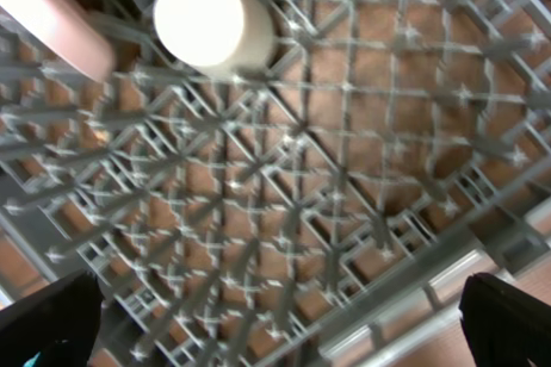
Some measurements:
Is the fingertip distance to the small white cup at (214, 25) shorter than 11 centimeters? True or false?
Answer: False
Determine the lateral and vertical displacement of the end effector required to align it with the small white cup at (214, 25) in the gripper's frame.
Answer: 4.3 centimeters to the left, 4.2 centimeters up
